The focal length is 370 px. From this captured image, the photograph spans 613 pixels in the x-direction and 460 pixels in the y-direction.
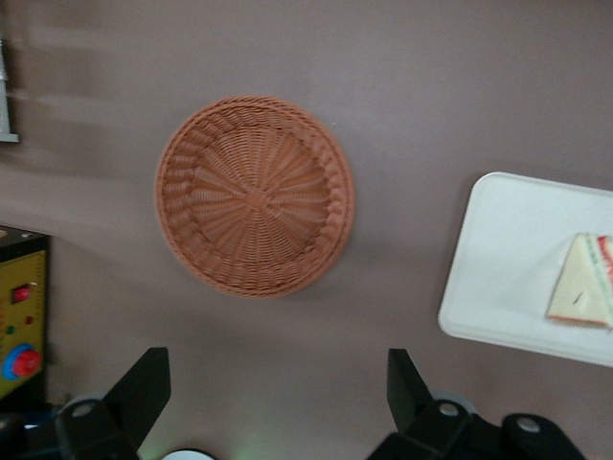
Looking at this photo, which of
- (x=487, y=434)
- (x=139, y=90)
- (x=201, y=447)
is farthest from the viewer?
(x=201, y=447)

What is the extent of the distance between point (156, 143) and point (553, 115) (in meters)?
0.593

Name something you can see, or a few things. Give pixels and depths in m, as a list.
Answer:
- tray (508, 258): 0.572 m

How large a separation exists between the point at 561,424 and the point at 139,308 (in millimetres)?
745

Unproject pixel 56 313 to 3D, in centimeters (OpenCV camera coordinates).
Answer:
(-45.2, 14.1, 66.1)

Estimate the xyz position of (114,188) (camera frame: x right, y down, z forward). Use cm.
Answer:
(-31.9, -7.6, 60.6)

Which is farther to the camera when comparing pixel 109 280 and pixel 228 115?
pixel 109 280

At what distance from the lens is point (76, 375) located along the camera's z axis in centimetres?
68.4

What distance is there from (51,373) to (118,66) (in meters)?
0.562

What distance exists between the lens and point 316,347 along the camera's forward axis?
631 millimetres

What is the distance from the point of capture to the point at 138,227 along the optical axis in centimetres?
61.6

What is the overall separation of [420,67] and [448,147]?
0.121m

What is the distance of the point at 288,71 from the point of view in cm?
54.6

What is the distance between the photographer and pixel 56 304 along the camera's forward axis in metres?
0.657

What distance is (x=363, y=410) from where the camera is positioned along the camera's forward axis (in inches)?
25.50

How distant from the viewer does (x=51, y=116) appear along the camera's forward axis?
0.590 meters

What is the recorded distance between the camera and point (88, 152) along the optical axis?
597 mm

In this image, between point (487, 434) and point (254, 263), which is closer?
point (487, 434)
